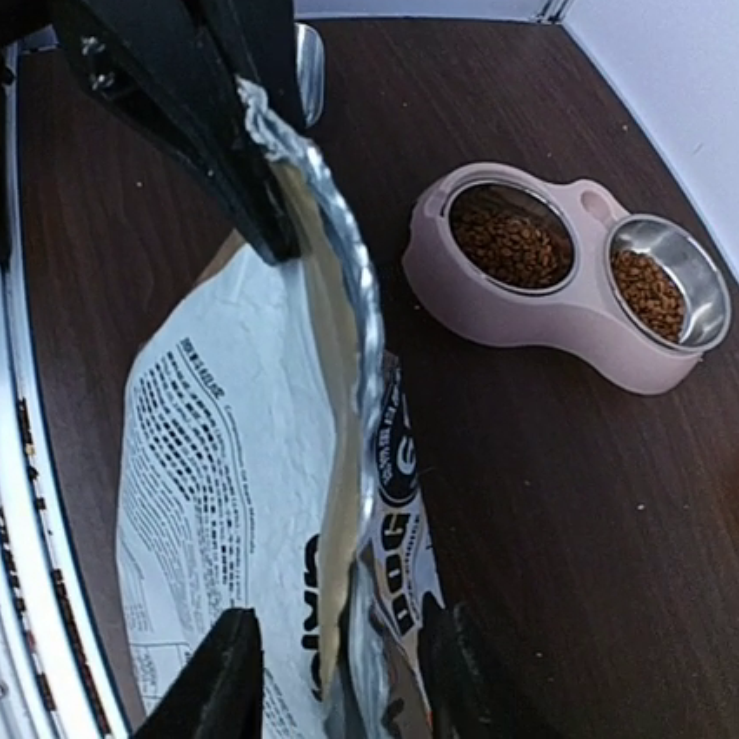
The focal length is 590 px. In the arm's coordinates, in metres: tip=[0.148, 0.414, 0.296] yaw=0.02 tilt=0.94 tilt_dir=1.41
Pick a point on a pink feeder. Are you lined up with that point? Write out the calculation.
Pink feeder: pixel (539, 319)
Where the gripper would land if it went straight down: (244, 620)
Offset right in the picture ≈ 0.214 m
Offset up in the picture ≈ 0.213 m
Picture right, in the arm's axes = (cos(yaw), sin(yaw)) = (cos(0.02), sin(0.02)) = (1.000, 0.020)
Picture up, in the arm's axes = (-sin(yaw), cos(yaw)) = (-0.020, 1.000)
Move = offset right · picture right + offset up · picture up = 0.214 · (1.000, 0.020) + 0.213 · (-0.020, 1.000) = (0.210, 0.217) m
Target = tip + move = (0.148, 0.414) + (0.210, 0.217) = (0.358, 0.631) m
Length of the move = √(0.210² + 0.217²) = 0.302 m
Lined up (within 0.02 m)? 0.302 ≥ 0.02, so no
